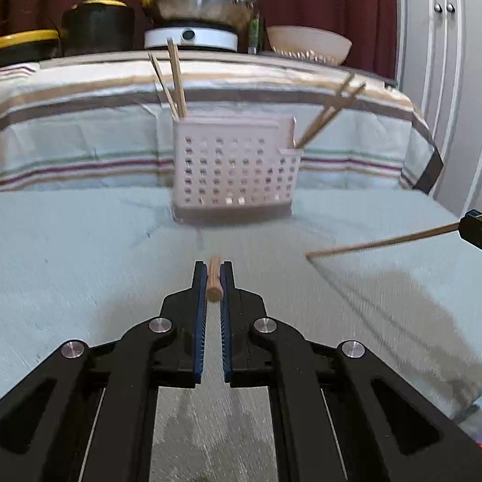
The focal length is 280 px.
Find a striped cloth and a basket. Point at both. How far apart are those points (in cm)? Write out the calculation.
Striped cloth: pixel (72, 121), depth ≈ 51.7 cm
Basket: pixel (237, 165), depth ≈ 37.4 cm
Offset in the image plane ≈ 34.6 cm
Depth offset = 51.7 - 37.4 = 14.3 cm
Straight-line distance = sqrt(offset in the image plane^2 + depth offset^2) = sqrt(34.6^2 + 14.3^2) = 37.4 cm
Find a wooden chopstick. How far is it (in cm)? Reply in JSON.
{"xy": [336, 251], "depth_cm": 34.6}
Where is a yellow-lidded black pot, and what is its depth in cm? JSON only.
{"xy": [32, 45], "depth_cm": 55.7}
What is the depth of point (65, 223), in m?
0.369
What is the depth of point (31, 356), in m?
0.177
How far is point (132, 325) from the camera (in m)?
0.230
